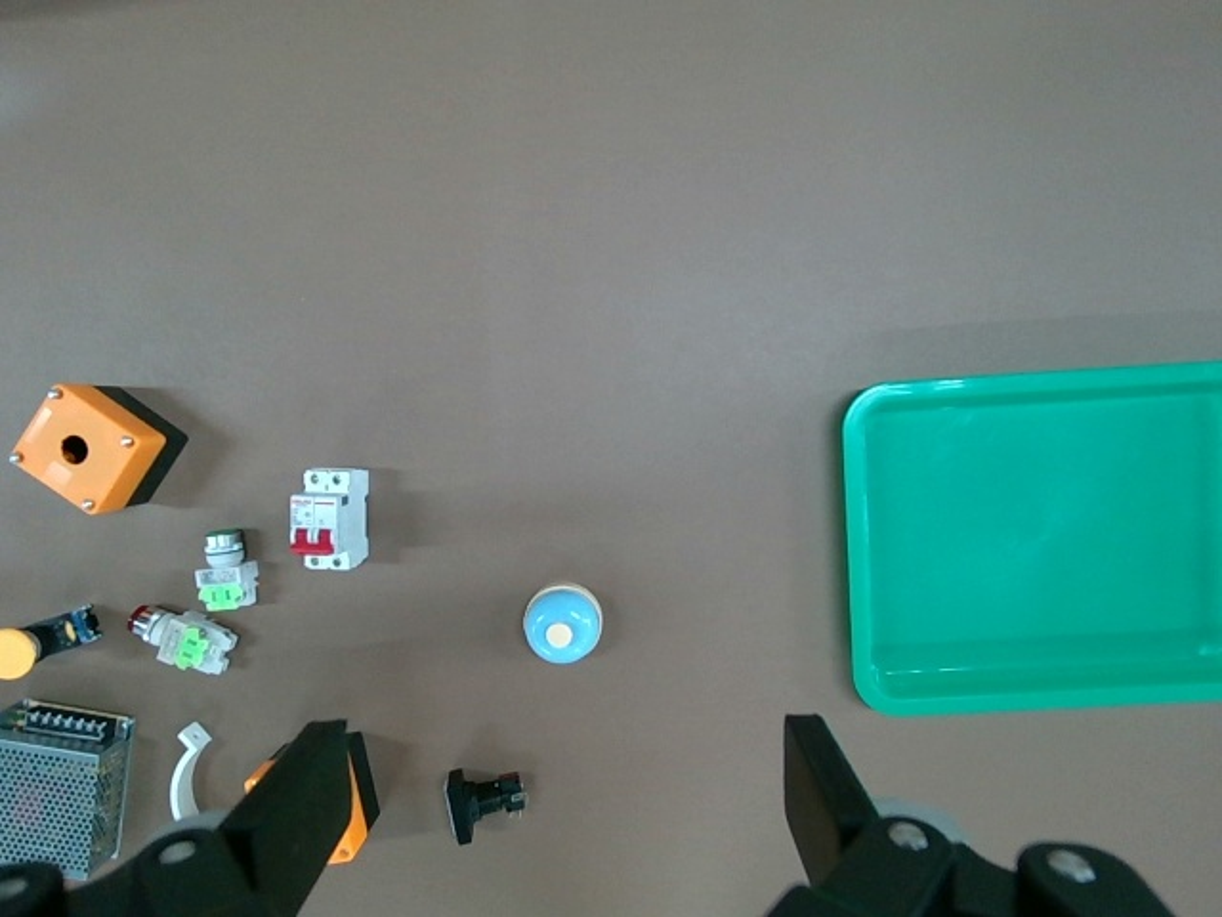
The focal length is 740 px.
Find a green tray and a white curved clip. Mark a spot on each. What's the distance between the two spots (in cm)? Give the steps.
Green tray: at (1033, 514), depth ≈ 59.4 cm
White curved clip: at (193, 736), depth ≈ 62.3 cm
Difference across the image ≈ 72.3 cm
Depth difference = 62.3 - 59.4 = 2.9 cm
Total distance = √(difference across the image² + depth difference²) = √(72.3² + 2.9²) = 72.4 cm
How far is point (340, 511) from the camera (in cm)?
55.2
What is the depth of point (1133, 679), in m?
0.59
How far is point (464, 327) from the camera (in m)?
0.60
